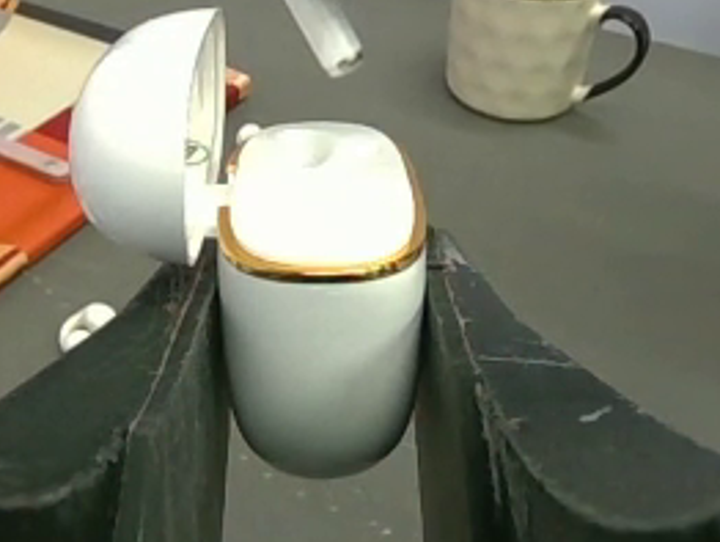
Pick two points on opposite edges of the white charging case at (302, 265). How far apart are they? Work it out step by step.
True size ≈ 5.2 cm
Edge pixels: (135, 30), (408, 414)
Size in pixels = √((408 - 135)² + (414 - 30)²) = 471 px
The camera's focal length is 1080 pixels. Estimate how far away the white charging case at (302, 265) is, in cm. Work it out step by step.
Depth = focal length · true size / size in pixels = 1080 · 5.2 / 471 = 11.9 cm
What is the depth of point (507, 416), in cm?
8.5
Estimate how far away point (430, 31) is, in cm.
75.3
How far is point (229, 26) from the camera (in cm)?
74.8
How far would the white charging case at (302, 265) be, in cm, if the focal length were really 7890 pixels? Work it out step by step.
Depth = focal length · true size / size in pixels = 7890 · 5.2 / 471 = 87.1 cm
